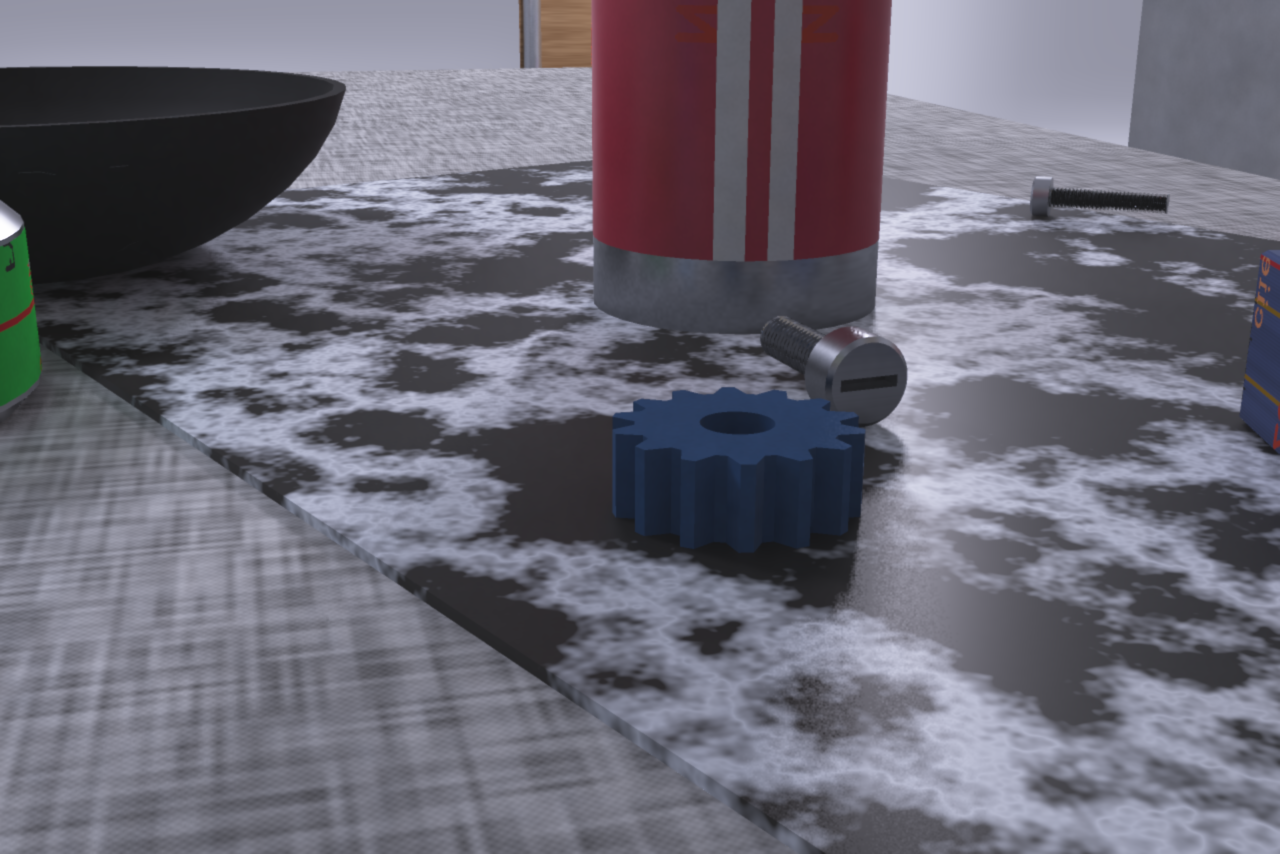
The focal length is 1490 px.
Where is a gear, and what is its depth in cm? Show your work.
Pixel: (735, 472)
Edges: (612, 463), (862, 476)
Size in the image = √((862 - 612)² + (476 - 463)²) = 250 px
Actual size ≈ 3.4 cm
Distance = focal length · actual size / size in the image = 1490 · 3.4 / 250 = 20.3 cm
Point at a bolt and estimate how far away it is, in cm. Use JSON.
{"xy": [1090, 199], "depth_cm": 42.8}
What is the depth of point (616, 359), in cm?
28.2
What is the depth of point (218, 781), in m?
0.142
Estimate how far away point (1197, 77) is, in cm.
105.1
